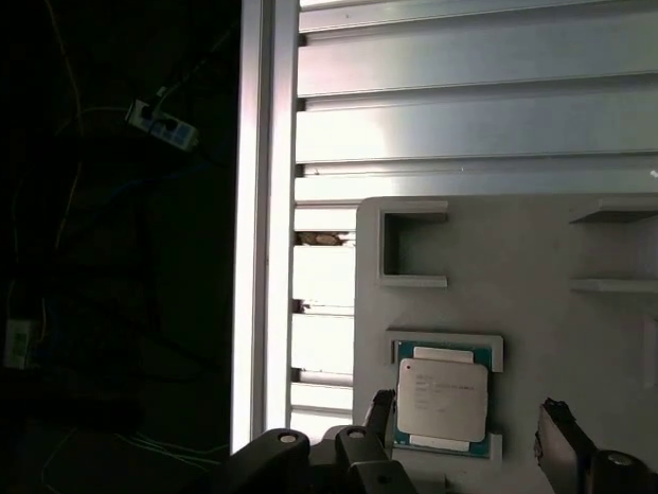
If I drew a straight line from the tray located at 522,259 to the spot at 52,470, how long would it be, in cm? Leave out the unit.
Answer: 150.4
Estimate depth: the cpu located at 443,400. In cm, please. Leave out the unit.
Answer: 20.3
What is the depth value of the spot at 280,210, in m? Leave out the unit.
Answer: 0.250
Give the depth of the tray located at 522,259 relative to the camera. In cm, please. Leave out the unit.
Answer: 21.2
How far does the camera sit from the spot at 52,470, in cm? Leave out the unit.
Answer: 121.4
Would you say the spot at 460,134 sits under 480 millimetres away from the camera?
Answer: yep
